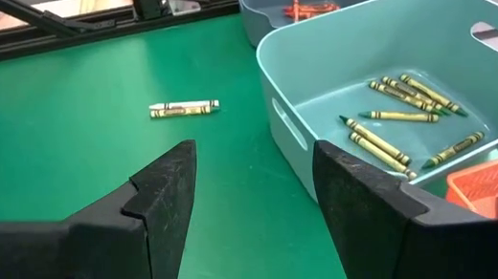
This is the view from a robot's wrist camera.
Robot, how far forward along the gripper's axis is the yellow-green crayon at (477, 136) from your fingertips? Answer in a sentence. Along the tool axis, the yellow-green crayon at (477, 136) sits beyond the tool tip by 221 mm.
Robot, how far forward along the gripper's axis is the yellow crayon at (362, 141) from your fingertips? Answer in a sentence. Along the tool axis, the yellow crayon at (362, 141) sits beyond the tool tip by 221 mm.
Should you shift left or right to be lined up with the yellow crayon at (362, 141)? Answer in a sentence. Measured against the claw, the yellow crayon at (362, 141) lies right.
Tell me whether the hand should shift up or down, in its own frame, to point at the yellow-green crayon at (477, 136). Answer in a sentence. In the end effector's frame, pointing straight at the yellow-green crayon at (477, 136) requires the gripper to move down.
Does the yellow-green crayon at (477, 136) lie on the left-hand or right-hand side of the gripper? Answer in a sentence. The yellow-green crayon at (477, 136) lies to the gripper's right.
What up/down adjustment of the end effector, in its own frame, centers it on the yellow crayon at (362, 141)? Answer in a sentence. For the arm to point straight at the yellow crayon at (362, 141), its up/down shift in gripper coordinates is 109 mm down.
